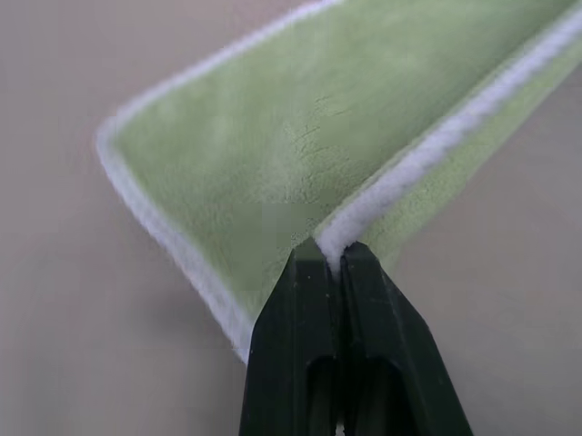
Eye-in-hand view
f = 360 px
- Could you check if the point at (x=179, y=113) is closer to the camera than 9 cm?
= no
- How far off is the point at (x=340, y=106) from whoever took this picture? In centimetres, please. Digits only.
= 15.9
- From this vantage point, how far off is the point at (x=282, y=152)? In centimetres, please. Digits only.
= 14.5
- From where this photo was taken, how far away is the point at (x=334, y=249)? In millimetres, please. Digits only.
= 83
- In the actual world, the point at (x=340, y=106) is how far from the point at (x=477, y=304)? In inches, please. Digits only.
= 3.9
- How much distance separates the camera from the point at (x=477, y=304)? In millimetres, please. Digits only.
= 132
